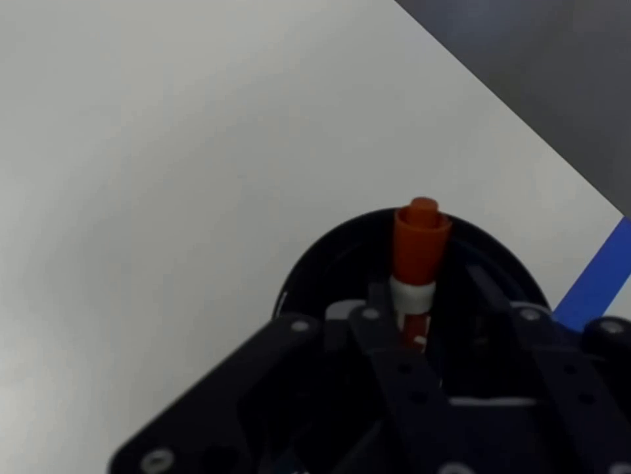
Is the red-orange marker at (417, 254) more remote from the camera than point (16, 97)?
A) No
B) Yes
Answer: A
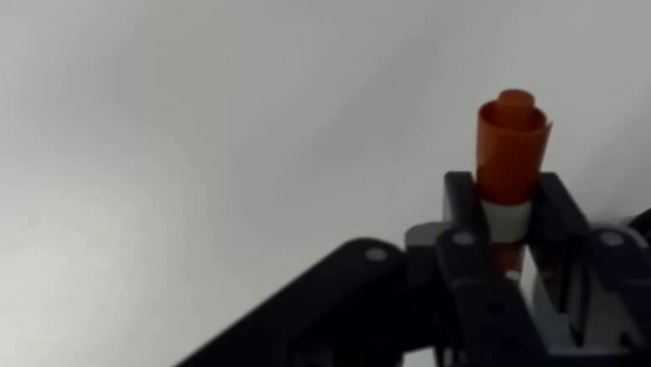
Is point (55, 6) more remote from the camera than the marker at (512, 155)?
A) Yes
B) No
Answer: A
